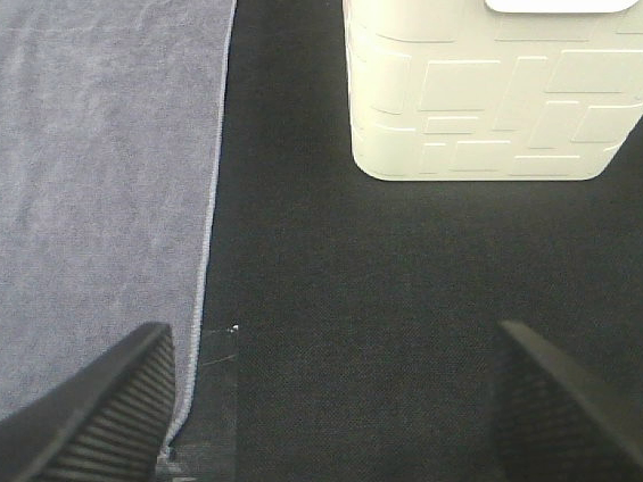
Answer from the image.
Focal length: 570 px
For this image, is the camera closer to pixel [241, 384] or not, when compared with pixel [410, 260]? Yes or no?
yes

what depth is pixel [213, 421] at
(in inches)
13.5 in

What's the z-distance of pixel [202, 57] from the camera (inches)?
21.2 in

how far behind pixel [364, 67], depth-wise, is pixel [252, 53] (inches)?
7.0 in

